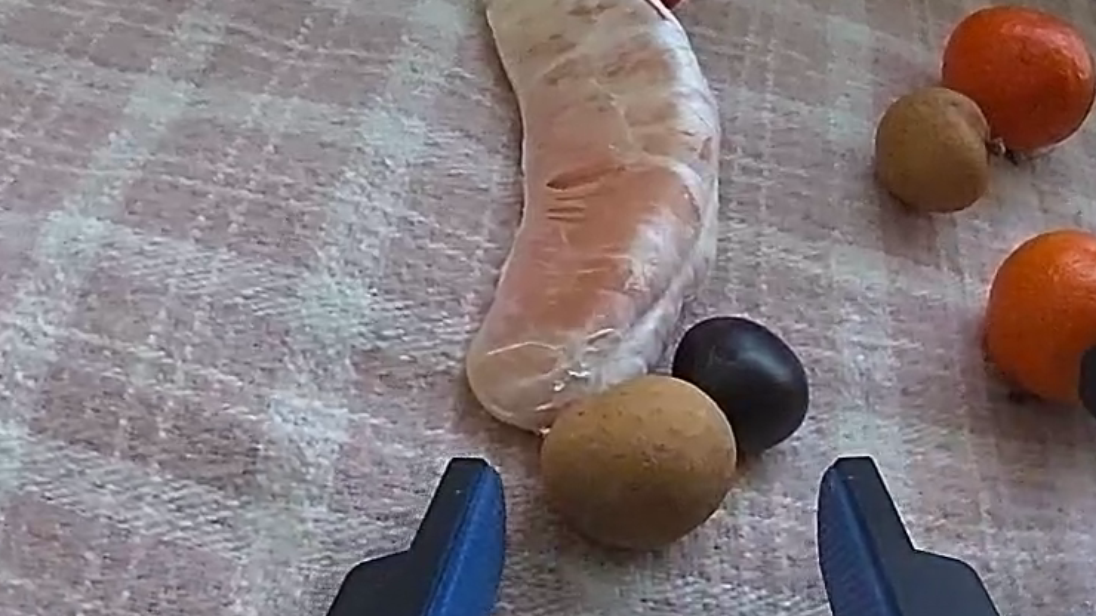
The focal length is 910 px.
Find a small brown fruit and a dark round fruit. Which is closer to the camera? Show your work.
Small brown fruit: pixel (930, 135), depth ≈ 18.6 cm
Dark round fruit: pixel (733, 362), depth ≈ 14.5 cm
Comparison: 14.5 < 18.6
Closer: dark round fruit
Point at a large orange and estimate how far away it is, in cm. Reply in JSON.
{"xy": [1062, 288], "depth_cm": 16.4}
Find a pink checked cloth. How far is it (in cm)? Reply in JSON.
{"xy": [25, 314], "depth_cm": 11.9}
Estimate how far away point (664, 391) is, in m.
0.130
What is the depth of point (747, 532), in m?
0.140
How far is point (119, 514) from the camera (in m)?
0.109
